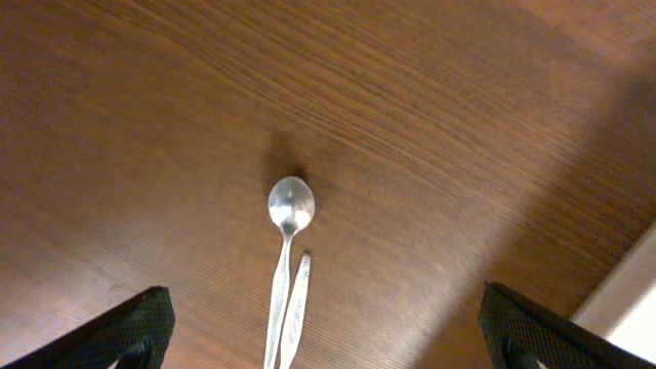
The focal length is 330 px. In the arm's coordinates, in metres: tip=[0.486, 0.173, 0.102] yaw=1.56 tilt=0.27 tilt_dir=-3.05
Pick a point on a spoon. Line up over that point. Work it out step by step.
Spoon: at (290, 196)
Where the gripper would land: (332, 207)
Gap right in the image ≈ -0.024 m
Gap up in the image ≈ 0.008 m
Image right, in the arm's axes = (cos(yaw), sin(yaw)) = (cos(1.56), sin(1.56)) = (0.011, 1.000)
Image up, in the arm's axes = (-sin(yaw), cos(yaw)) = (-1.000, 0.011)
Move = gap right × image right + gap up × image up = -0.024 × (0.011, 1.000) + 0.008 × (-1.000, 0.011) = (-0.008, -0.024) m
New position = tip + move = (0.486, 0.173) + (-0.008, -0.024) = (0.478, 0.149) m
Distance to move = √((-0.008)² + (-0.024)²) = 0.025 m
Lined up before moving (within 0.02 m)? 0.025 ≥ 0.02, so no
